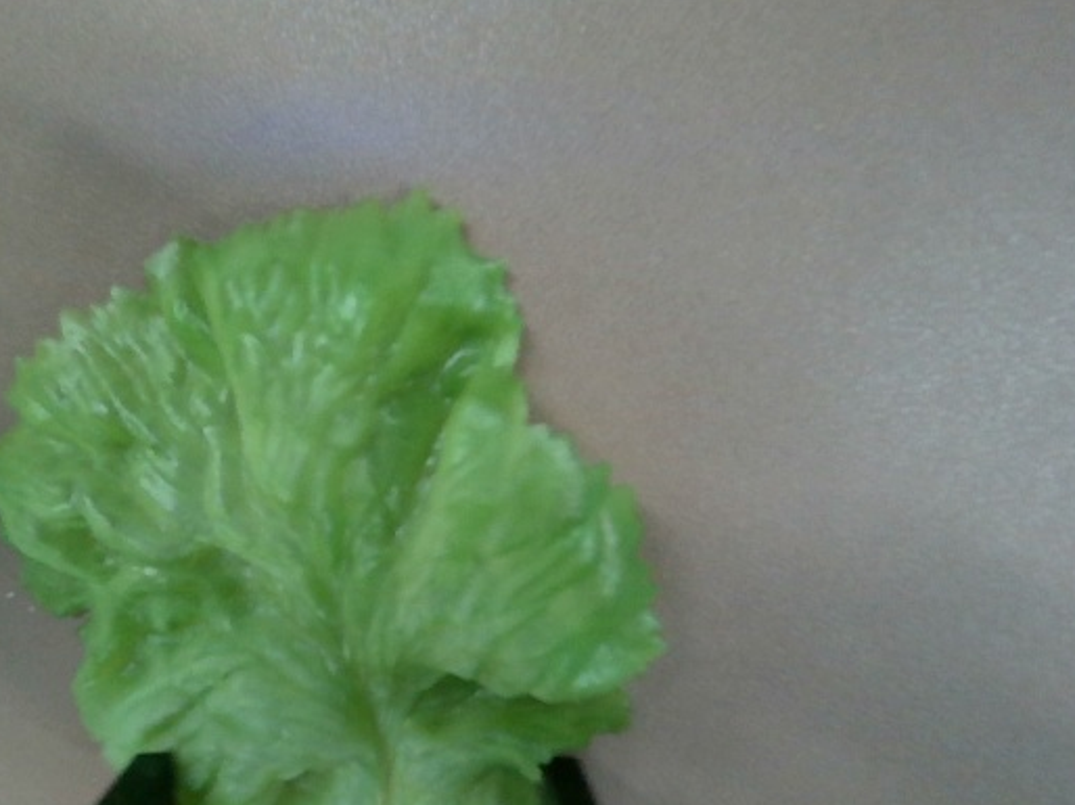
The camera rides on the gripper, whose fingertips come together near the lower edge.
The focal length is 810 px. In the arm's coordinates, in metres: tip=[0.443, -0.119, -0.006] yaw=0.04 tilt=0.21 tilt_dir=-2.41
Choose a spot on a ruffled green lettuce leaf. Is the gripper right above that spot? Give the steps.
Ruffled green lettuce leaf: at (358, 586)
Where the gripper would land: (363, 789)
Gap right in the picture ≈ 0.006 m
Gap up in the picture ≈ 0.053 m
Picture right, in the arm's axes = (cos(yaw), sin(yaw)) = (cos(0.04), sin(0.04)) = (0.999, 0.040)
Picture up, in the arm's axes = (-sin(yaw), cos(yaw)) = (-0.040, 0.999)
Move = gap right · picture right + gap up · picture up = 0.006 · (0.999, 0.040) + 0.053 · (-0.040, 0.999) = (0.004, 0.053) m
Target = tip + move = (0.443, -0.119) + (0.004, 0.053) = (0.447, -0.066) m
Distance to move = √(0.004² + 0.053²) = 0.053 m
Lined up (within 0.02 m)? 0.053 ≥ 0.02, so no
